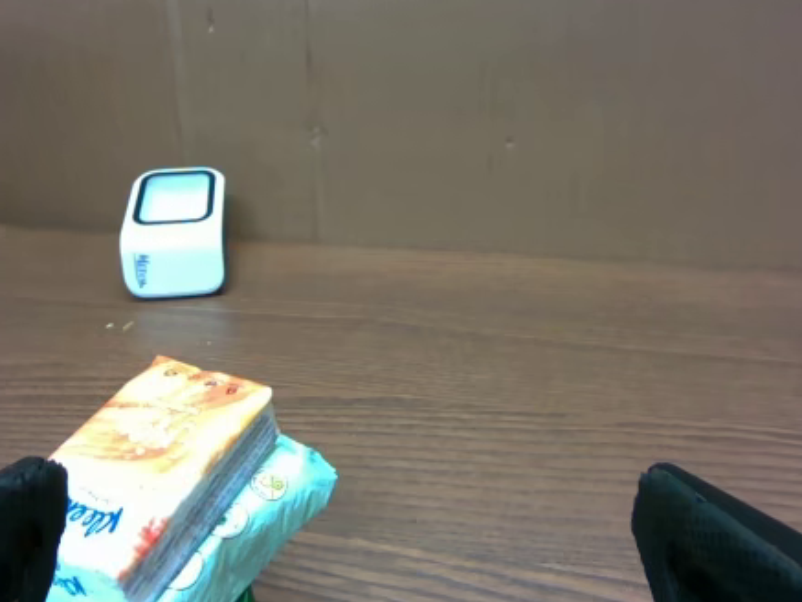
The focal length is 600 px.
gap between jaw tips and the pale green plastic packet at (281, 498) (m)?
0.111 meters
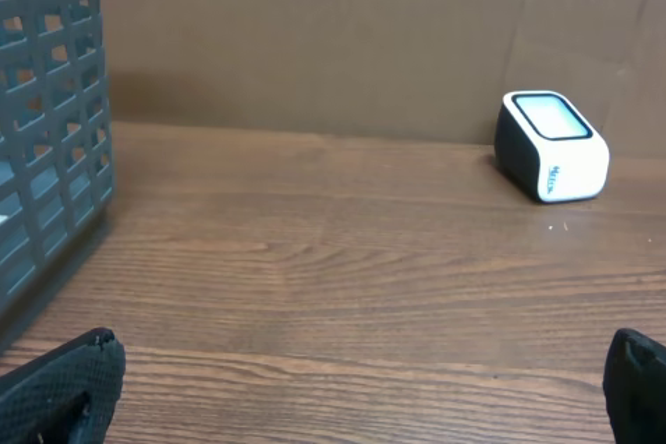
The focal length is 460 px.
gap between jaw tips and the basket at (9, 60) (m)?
0.262 meters
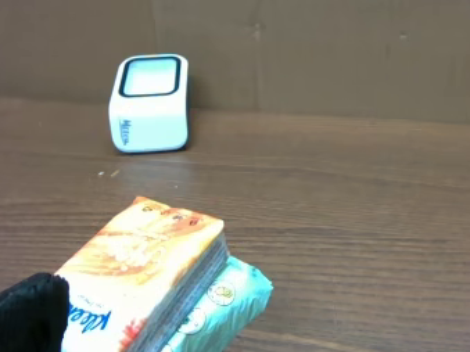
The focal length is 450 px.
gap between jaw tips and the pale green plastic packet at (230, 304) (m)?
0.111 meters
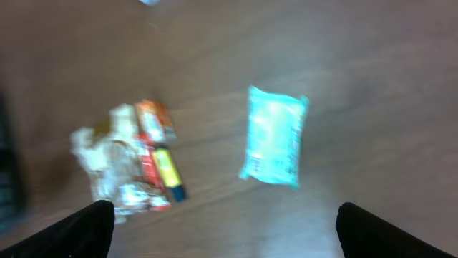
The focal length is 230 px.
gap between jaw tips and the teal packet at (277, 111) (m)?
0.220 meters
